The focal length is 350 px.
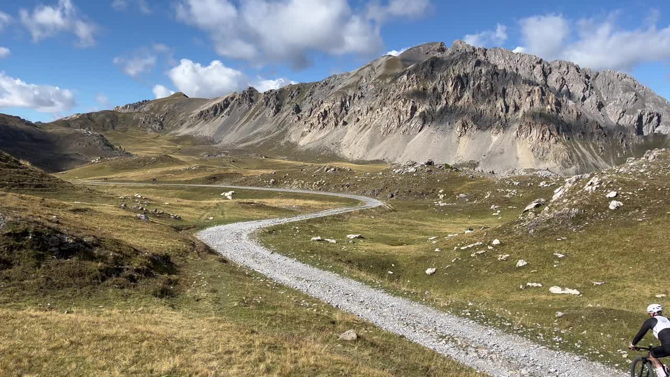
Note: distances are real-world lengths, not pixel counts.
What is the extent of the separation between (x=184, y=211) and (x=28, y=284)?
5758 centimetres

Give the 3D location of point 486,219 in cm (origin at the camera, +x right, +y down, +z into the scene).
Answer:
(3217, 652, 7506)

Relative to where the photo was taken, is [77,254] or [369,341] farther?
[77,254]

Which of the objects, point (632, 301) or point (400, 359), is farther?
point (632, 301)

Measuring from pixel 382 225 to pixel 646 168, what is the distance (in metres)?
39.3

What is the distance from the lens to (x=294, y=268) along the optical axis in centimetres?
3650

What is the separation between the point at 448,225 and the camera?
227 ft

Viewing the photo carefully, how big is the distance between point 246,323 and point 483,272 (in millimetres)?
23035

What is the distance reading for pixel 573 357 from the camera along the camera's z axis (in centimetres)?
1845

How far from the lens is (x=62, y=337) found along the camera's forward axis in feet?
51.5

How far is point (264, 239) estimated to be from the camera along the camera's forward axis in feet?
164

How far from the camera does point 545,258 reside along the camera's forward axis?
107ft

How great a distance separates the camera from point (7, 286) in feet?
72.1

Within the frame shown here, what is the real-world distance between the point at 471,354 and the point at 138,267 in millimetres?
25695

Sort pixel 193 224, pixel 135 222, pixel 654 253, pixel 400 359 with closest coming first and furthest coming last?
pixel 400 359
pixel 654 253
pixel 135 222
pixel 193 224

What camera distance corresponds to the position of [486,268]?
111 feet

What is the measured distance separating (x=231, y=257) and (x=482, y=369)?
29.9m

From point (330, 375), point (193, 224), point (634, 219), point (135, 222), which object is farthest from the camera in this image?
point (193, 224)

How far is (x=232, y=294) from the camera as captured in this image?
2616 centimetres

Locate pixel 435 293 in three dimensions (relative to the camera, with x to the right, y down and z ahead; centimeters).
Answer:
(890, 931, 3127)

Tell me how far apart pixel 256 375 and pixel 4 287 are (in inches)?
756

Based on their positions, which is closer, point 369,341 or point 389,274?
point 369,341

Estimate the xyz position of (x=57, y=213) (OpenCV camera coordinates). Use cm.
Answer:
(-3393, 304, 4312)
